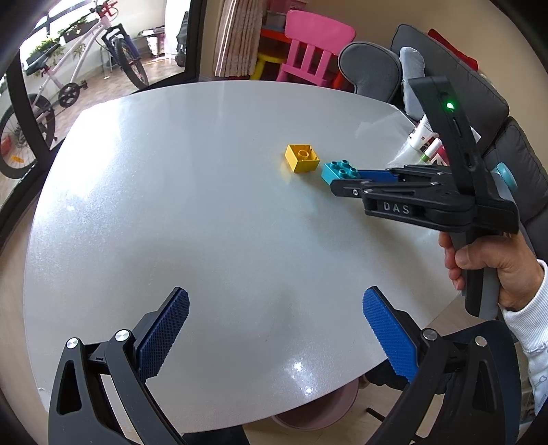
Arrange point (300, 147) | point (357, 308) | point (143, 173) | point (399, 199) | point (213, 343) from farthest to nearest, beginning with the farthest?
1. point (300, 147)
2. point (143, 173)
3. point (357, 308)
4. point (213, 343)
5. point (399, 199)

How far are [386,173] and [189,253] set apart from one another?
212 mm

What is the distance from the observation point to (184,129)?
26.0 cm

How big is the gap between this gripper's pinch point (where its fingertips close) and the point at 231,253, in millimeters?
75

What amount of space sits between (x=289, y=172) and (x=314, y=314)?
0.557 feet

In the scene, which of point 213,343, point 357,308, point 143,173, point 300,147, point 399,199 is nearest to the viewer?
point 399,199

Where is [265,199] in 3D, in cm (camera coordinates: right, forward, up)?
(-1.2, 22.8, 3.6)

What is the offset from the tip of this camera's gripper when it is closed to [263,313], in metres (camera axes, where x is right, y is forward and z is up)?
(-0.011, 0.041, -0.035)

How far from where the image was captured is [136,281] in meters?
0.157

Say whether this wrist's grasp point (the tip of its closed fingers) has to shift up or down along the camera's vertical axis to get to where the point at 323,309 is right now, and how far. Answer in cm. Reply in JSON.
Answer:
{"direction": "down", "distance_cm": 3.8}

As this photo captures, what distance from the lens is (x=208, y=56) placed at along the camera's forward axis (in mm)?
960

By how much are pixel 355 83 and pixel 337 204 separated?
64.5 centimetres

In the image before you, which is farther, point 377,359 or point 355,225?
point 355,225

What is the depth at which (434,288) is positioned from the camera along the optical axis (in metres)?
0.224

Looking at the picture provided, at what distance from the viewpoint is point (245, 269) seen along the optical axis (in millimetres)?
187

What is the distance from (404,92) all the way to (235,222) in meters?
0.733

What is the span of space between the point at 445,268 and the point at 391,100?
0.633 metres

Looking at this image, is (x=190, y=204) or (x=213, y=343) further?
(x=190, y=204)

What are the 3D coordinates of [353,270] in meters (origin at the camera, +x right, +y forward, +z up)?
(0.082, 0.211, -0.040)

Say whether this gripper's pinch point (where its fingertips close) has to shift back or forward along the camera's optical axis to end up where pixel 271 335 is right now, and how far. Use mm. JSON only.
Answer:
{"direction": "forward", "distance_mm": 33}

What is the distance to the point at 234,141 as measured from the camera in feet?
0.870

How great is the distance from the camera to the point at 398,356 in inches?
2.62

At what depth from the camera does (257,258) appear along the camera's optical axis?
0.195 meters

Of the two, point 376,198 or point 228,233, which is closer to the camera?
point 376,198

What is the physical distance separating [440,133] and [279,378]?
217mm

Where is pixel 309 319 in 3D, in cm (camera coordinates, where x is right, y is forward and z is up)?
(3.0, 17.7, -7.9)

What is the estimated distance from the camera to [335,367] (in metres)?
0.159
